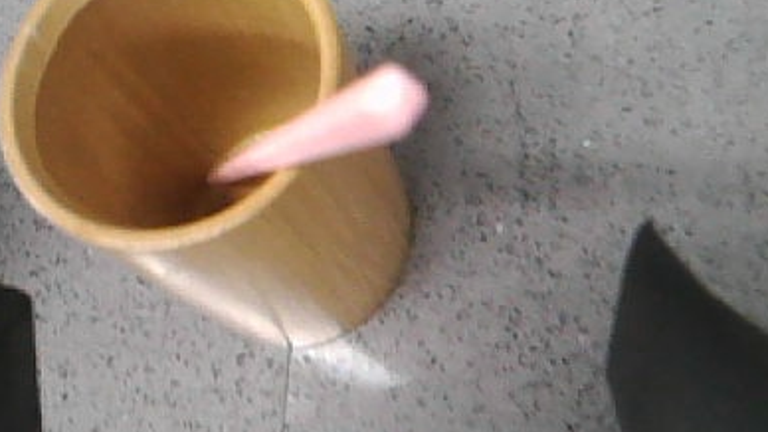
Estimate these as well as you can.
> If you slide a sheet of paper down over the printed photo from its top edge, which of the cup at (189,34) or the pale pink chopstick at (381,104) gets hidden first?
the cup
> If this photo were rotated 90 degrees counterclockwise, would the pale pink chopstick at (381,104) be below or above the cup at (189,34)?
above
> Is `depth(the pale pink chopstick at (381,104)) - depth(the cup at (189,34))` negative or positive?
negative
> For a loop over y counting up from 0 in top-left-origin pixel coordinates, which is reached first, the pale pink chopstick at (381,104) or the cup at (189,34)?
the cup
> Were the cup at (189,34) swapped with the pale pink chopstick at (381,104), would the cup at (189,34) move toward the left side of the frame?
no
